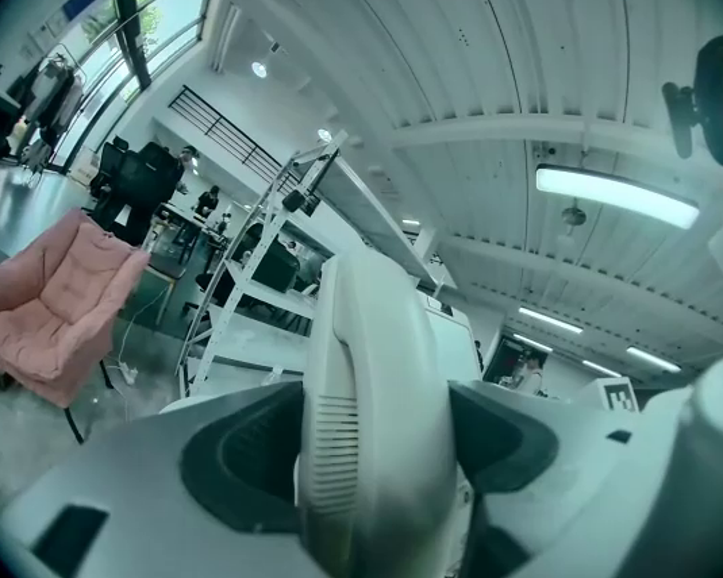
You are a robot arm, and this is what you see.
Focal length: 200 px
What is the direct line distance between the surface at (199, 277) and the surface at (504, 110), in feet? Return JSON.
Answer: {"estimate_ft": 9.1}
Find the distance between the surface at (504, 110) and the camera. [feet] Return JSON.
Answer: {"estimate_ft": 3.2}
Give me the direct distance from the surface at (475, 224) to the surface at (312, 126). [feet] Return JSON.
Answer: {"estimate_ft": 22.1}
